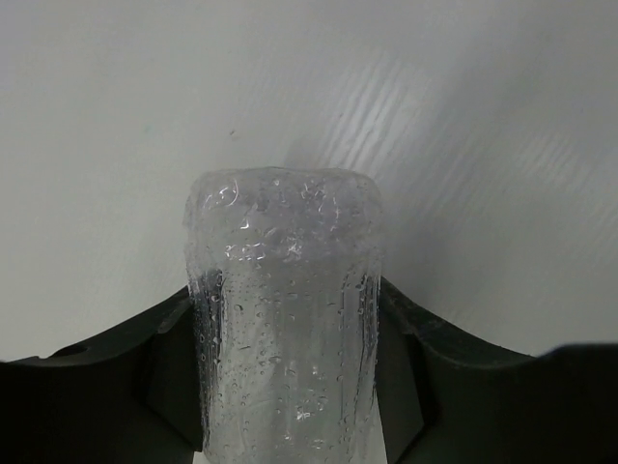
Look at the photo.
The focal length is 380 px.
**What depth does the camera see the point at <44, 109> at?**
~0.195 metres

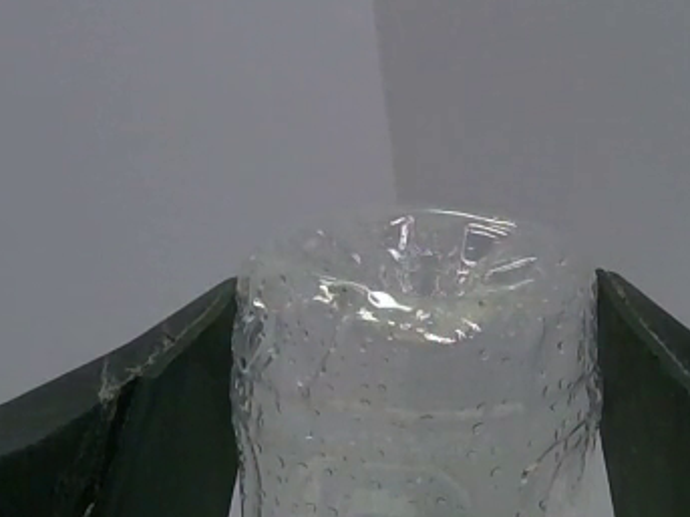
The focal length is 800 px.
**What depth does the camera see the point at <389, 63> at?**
~0.612 metres

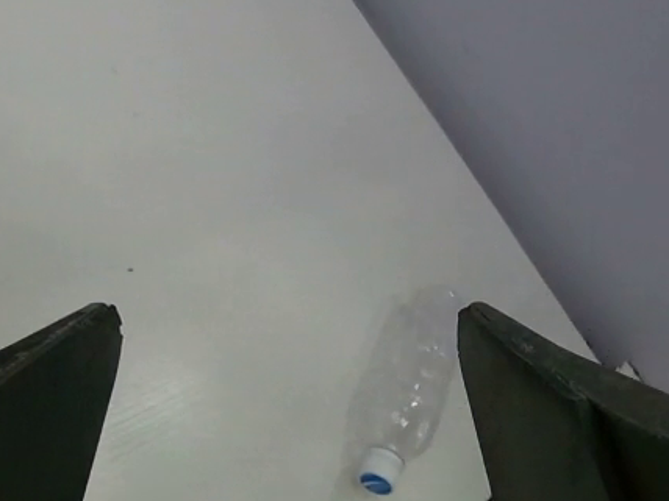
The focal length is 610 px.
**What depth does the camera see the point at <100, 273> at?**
~0.440 metres

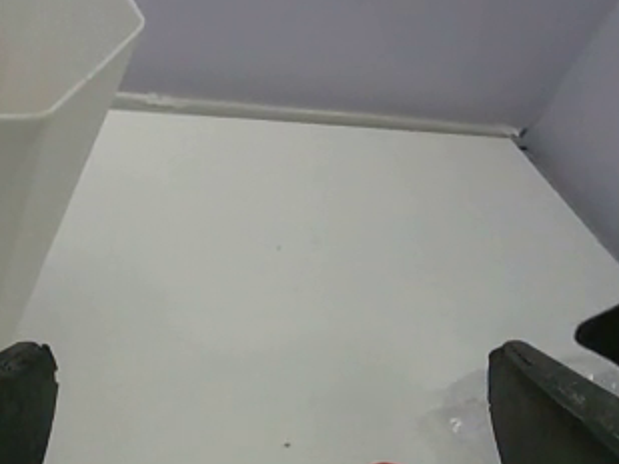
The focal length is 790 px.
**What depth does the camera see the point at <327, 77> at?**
~0.896 metres

